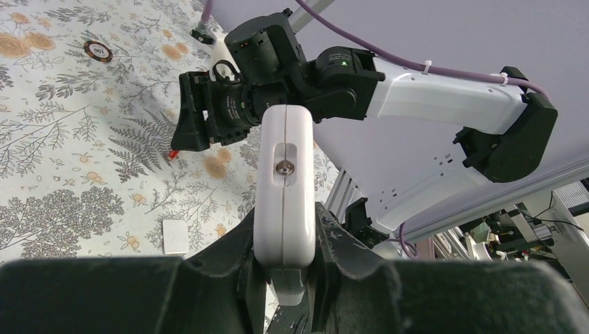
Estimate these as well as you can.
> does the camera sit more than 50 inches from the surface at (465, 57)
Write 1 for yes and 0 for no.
0
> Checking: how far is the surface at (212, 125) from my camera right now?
15.4 inches.
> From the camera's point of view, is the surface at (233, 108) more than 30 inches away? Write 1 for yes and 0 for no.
0
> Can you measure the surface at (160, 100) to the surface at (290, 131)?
19.5 inches.
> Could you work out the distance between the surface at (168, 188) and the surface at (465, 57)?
26.6 inches.
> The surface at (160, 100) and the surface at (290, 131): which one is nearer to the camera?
The surface at (290, 131).
